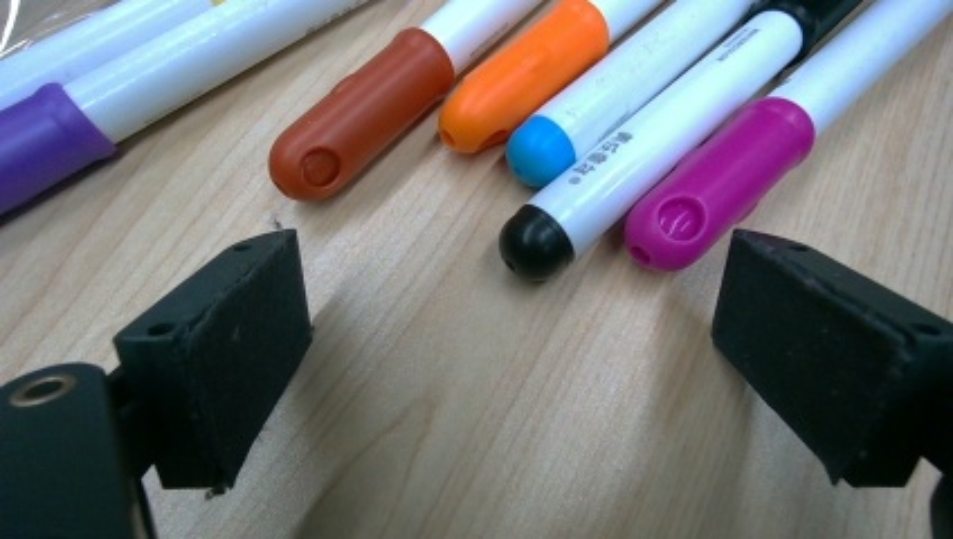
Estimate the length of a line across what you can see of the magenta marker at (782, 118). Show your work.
True span: about 1.5 cm
Opposite edges: (762, 97), (809, 147)
Span in the image = sqrt((809 - 762)^2 + (147 - 97)^2) = 69 px
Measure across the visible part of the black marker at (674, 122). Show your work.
True span: about 1.4 cm
Opposite edges: (654, 99), (695, 147)
Span in the image = sqrt((695 - 654)^2 + (147 - 99)^2) = 63 px
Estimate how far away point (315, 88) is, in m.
0.125
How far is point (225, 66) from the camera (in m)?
0.118
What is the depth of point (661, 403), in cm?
9.4
